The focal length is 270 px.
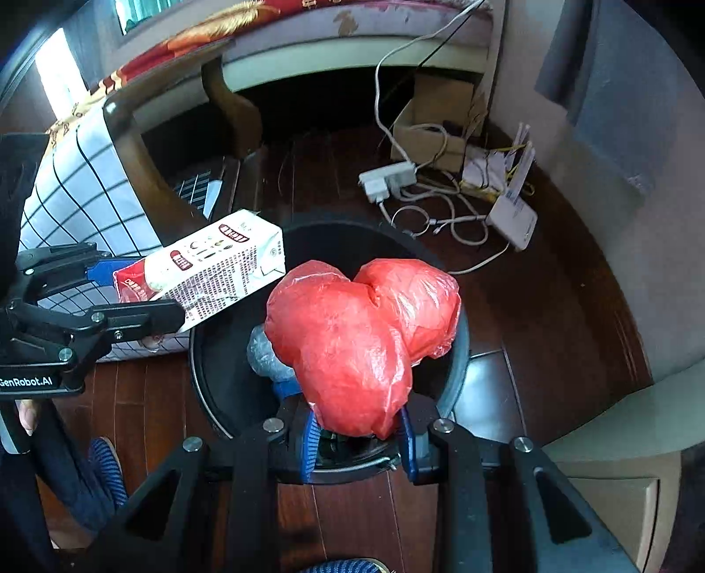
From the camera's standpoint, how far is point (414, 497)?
33.2 cm

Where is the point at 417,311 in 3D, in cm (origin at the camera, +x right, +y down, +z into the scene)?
(2.5, 0.3, 10.8)

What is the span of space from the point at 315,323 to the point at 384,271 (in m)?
0.040

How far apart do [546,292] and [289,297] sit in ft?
1.850

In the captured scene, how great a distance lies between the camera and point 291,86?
583 millimetres

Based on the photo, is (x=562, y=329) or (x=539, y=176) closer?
(x=562, y=329)

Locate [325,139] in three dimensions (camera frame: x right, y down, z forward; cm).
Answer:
(-9.9, -54.7, 77.8)

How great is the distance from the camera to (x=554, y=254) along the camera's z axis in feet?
1.682

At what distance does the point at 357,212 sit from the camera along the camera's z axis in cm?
59.9

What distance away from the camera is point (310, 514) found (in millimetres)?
327

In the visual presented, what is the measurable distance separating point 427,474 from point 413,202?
0.611 metres

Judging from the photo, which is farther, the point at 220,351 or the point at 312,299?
the point at 220,351

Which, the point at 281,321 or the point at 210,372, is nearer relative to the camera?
the point at 281,321

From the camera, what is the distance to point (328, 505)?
0.335 meters

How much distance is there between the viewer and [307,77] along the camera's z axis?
56.6cm

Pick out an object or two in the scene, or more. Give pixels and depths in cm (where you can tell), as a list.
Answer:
- bin [212,379]: 21.0 cm
- crumpled red plastic bag [357,335]: 8.9 cm
- pale cabinet [617,441]

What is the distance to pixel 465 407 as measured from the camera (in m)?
0.391

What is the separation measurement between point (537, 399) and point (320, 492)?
0.401 metres
